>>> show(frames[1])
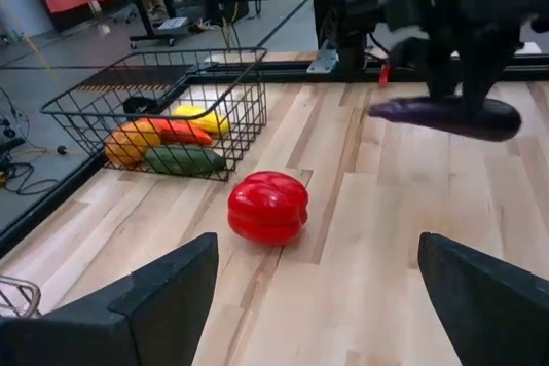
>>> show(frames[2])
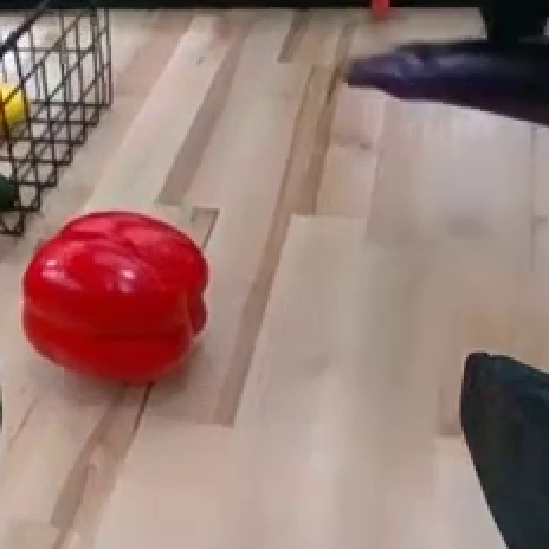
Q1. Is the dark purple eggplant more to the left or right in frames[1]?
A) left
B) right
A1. B

